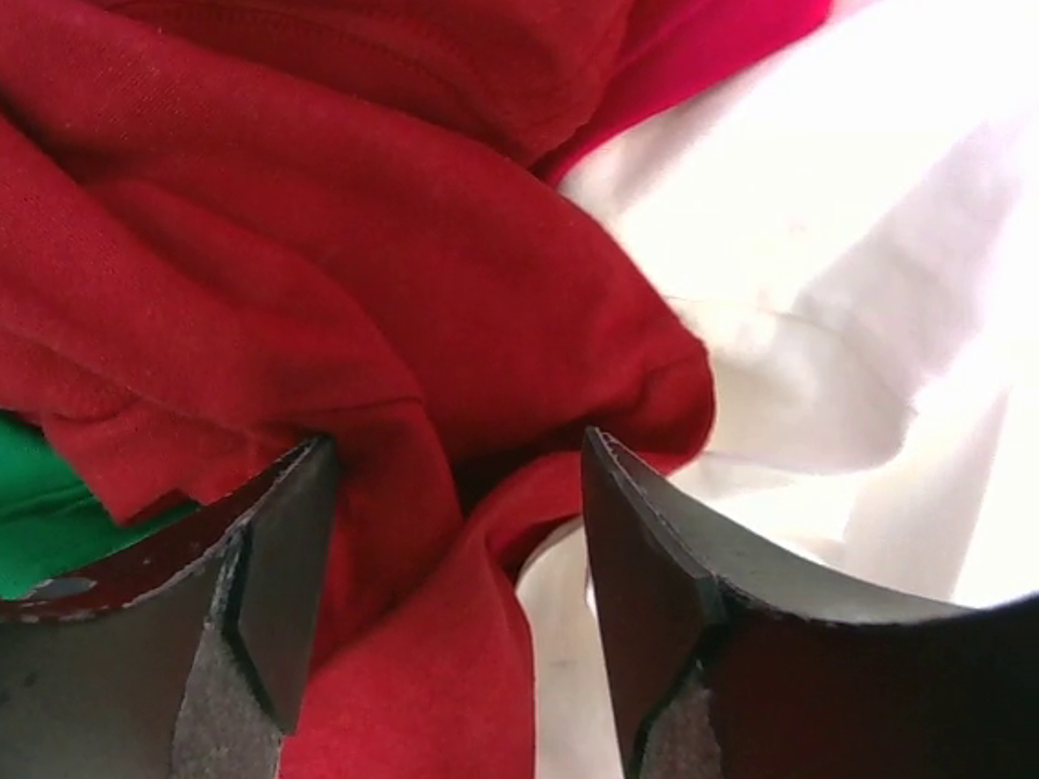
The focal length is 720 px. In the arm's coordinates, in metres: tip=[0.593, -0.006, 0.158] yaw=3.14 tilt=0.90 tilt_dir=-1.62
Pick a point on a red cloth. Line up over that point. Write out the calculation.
Red cloth: pixel (206, 211)
Going straight down, the gripper lands at: (454, 452)
Gap right in the picture: about -0.046 m
Gap up in the picture: about 0.045 m
Picture right, in the arm's axes = (cos(yaw), sin(yaw)) = (cos(3.14), sin(3.14)) = (-1.000, 0.002)
Picture up, in the arm's axes = (-sin(yaw), cos(yaw)) = (-0.002, -1.000)
Move = gap right * picture right + gap up * picture up = -0.046 * (-1.000, 0.002) + 0.045 * (-0.002, -1.000) = (0.046, -0.045) m
New position = tip + move = (0.593, -0.006) + (0.046, -0.045) = (0.639, -0.051) m
Distance to move = sqrt(0.046^2 + (-0.045)^2) = 0.064 m
Lined up before the move (within 0.02 m)? 0.064 >= 0.02, so no
